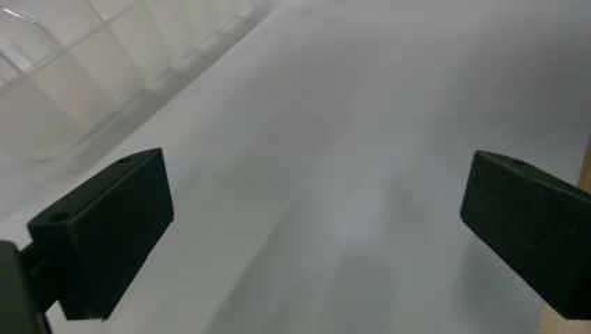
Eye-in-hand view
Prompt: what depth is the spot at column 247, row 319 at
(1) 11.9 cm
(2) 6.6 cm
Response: 1

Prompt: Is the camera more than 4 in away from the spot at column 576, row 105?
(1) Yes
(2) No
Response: 1

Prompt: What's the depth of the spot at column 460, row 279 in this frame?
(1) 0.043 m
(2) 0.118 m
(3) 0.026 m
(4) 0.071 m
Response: 2

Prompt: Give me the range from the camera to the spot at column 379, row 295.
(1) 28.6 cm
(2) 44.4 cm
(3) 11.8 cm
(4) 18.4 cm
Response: 3

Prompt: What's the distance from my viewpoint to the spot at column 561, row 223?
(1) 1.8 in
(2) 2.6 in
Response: 2

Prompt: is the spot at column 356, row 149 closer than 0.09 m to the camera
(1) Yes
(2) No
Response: 2

